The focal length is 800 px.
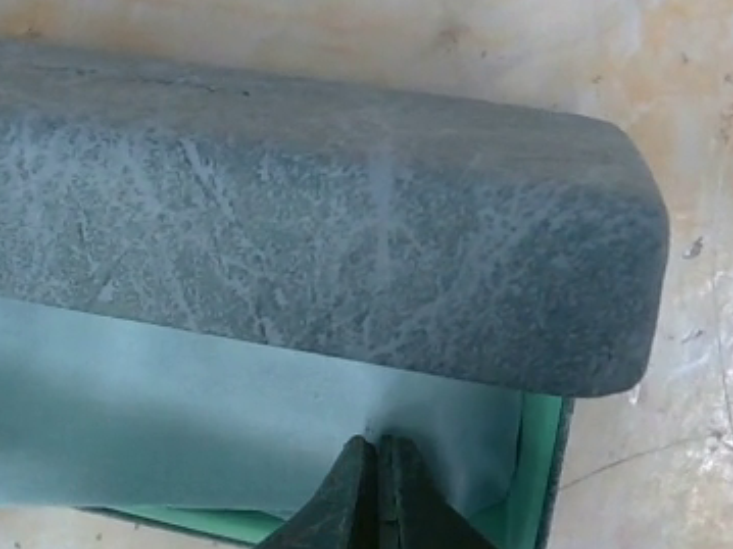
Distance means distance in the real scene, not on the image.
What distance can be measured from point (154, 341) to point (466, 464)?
63mm

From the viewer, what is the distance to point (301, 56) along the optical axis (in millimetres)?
151

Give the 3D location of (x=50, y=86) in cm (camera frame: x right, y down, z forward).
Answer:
(-4.4, -2.6, 11.5)

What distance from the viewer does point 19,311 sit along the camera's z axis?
6.23 inches

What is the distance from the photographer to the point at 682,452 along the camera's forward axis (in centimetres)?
14.1

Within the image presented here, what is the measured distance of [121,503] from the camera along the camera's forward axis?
153mm

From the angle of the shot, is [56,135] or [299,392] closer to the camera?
[56,135]

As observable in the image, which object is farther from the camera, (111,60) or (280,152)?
(111,60)

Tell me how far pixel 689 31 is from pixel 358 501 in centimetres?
9.6

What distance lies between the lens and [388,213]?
9.5 cm

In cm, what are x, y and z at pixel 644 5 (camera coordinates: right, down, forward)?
(4.7, -4.6, 13.8)

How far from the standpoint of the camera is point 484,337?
97 mm

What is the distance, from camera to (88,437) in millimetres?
156

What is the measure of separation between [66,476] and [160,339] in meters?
0.033

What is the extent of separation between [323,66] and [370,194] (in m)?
0.063

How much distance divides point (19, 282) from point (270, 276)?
0.034 m

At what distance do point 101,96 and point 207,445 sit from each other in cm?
7.0

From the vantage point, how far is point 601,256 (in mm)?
93

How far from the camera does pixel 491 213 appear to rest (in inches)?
3.69

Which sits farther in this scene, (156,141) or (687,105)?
(687,105)

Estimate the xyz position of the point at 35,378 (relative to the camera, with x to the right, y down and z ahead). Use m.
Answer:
(-0.065, 0.021, 0.158)
